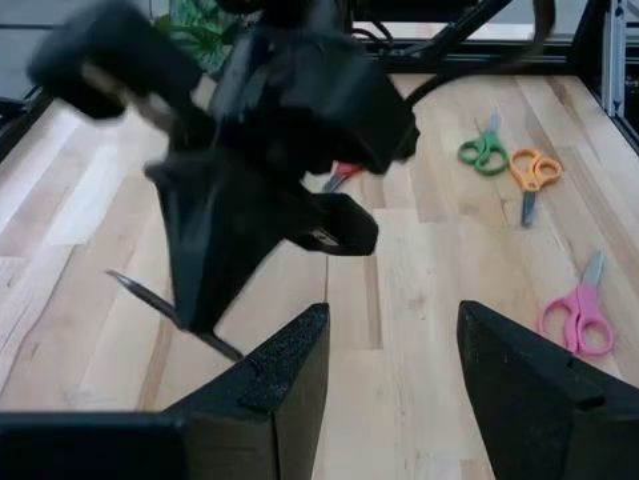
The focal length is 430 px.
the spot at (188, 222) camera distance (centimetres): 19.1
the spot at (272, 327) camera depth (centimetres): 34.4
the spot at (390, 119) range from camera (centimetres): 18.8
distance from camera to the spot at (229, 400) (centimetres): 6.1
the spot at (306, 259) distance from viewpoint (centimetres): 38.9
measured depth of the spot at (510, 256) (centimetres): 38.1
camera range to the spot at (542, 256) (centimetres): 37.9
